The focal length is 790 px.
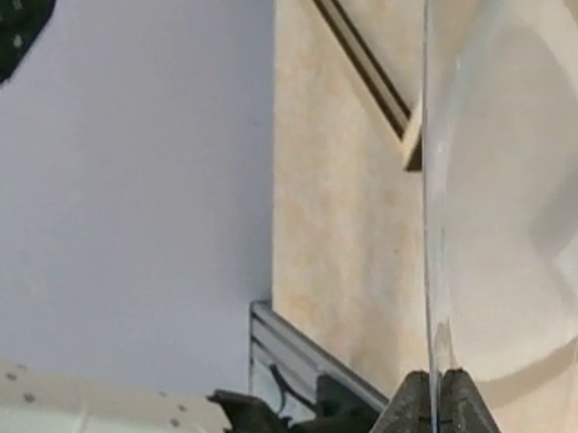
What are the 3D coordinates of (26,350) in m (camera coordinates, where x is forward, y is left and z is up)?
(0.879, 0.265, -0.141)

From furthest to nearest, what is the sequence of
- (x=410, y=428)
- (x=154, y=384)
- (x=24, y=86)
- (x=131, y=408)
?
1. (x=154, y=384)
2. (x=24, y=86)
3. (x=131, y=408)
4. (x=410, y=428)

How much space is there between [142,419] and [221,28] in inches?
18.51

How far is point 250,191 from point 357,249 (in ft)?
0.861

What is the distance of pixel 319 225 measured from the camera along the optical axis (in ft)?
2.524

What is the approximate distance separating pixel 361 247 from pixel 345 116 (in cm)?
11.6

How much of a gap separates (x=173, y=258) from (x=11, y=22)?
0.516 m

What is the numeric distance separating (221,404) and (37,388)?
5.58 inches

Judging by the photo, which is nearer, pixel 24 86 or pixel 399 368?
pixel 399 368

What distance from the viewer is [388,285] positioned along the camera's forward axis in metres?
0.649

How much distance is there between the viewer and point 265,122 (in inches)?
36.42

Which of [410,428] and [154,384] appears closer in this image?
[410,428]

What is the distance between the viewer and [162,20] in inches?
34.14

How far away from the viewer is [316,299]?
0.793m

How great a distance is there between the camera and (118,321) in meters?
0.908

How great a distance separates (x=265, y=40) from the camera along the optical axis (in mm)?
908

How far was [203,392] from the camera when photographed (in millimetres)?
959

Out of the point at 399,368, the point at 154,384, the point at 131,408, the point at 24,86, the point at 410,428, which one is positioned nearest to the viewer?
the point at 410,428

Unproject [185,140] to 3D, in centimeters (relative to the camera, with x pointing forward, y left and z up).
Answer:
(89.7, 10.5, 8.1)

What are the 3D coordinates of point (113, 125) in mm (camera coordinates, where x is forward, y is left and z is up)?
(870, 174, 91)

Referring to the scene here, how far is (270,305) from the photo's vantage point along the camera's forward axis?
3.072 ft

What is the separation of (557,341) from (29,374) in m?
0.344
